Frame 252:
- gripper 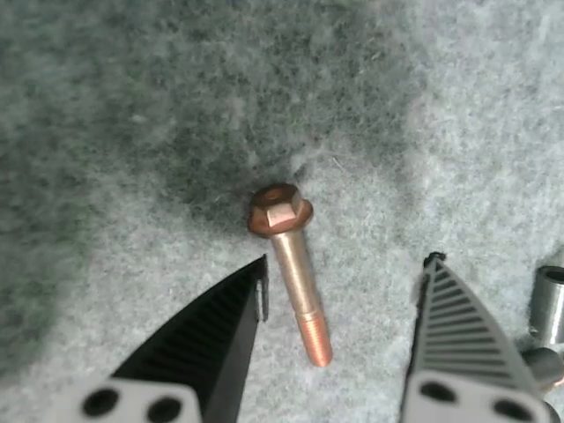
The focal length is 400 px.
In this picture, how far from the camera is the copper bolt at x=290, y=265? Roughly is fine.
approximately 129 mm
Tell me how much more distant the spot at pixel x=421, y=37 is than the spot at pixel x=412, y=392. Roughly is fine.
approximately 59 mm
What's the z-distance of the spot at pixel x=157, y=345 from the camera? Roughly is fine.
approximately 91 mm
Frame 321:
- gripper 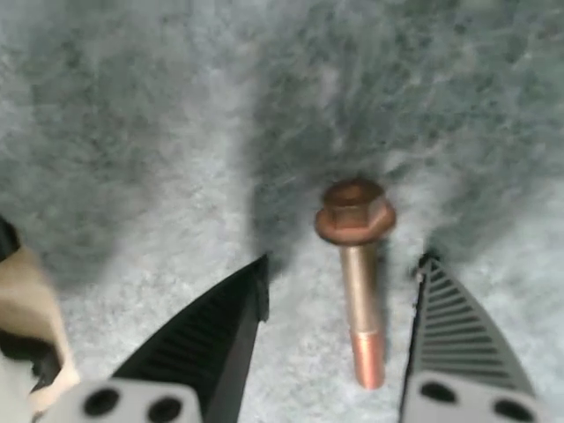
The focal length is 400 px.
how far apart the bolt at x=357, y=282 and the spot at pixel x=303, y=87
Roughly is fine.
approximately 61 mm
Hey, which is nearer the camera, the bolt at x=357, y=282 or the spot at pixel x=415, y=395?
the spot at pixel x=415, y=395
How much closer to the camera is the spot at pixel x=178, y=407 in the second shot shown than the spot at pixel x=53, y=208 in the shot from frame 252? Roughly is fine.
32 mm
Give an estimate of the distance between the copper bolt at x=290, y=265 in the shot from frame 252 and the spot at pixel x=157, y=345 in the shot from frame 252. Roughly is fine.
approximately 51 mm
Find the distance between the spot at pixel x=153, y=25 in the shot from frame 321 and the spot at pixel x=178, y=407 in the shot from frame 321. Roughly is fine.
approximately 88 mm
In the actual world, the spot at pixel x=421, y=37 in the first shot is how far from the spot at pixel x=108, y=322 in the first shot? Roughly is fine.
approximately 135 mm
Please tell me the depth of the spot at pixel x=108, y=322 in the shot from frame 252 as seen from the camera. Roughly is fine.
approximately 121 mm
